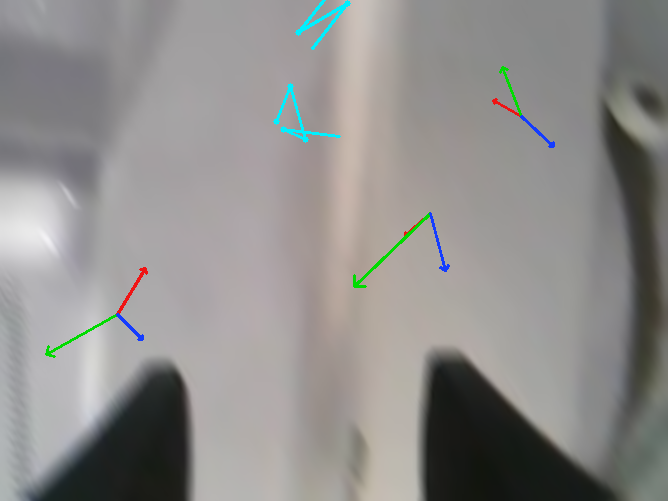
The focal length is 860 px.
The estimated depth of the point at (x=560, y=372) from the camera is 18.0 cm.
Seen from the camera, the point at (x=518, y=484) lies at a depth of 8.6 cm.
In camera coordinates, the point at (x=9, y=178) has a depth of 33.5 cm.
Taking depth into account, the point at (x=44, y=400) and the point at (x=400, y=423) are 19.4 cm apart.
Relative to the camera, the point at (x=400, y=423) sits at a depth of 16.6 cm.
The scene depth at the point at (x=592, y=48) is 18.0 cm.
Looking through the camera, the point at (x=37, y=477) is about 29.7 cm away.
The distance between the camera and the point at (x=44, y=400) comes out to 31.8 cm.
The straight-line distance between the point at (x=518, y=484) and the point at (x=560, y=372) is 9.8 cm.
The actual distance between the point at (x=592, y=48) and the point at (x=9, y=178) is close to 24.0 cm.
